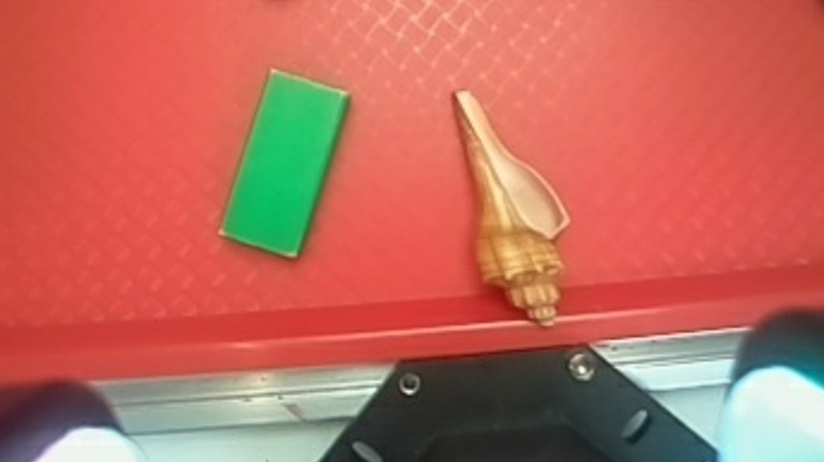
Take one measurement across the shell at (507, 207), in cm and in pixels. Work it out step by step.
True span ≈ 2.8 cm
Endpoints: (477, 212), (560, 200)
Apparent span = √((560 − 477)² + (212 − 200)²) = 84 px
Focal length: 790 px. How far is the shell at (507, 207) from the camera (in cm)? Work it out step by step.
Distance = focal length × true span ÷ apparent span = 790 × 2.8 ÷ 84 = 26.3 cm
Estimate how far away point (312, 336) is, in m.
0.26
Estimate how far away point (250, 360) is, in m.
0.26
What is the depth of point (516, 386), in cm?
25.5
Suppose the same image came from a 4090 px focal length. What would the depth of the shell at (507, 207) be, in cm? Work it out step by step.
Distance = focal length × true span ÷ apparent span = 4090 × 2.8 ÷ 84 = 136.3 cm
